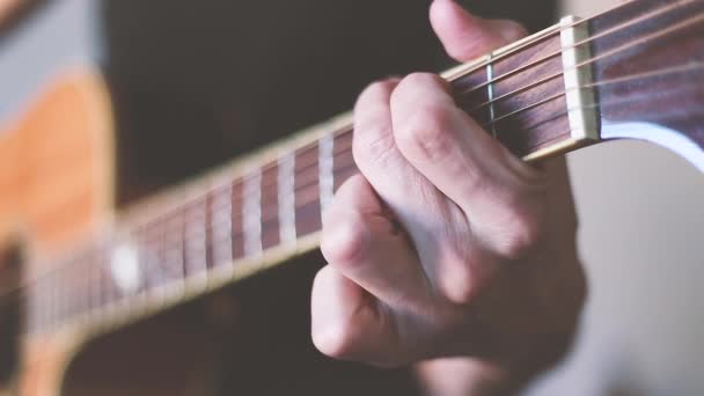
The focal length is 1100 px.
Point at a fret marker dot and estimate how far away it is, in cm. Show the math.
Location: (125, 269)
Edge pixels: (122, 244), (130, 292)
Size in pixels = sqrt((130 - 122)^2 + (292 - 244)^2) = 49 px
True size: about 2.5 cm
Depth = focal length * true size / size in pixels = 1100 * 2.5 / 49 = 56.1 cm
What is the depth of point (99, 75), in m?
0.656
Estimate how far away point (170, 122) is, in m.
0.656
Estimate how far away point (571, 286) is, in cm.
42.6
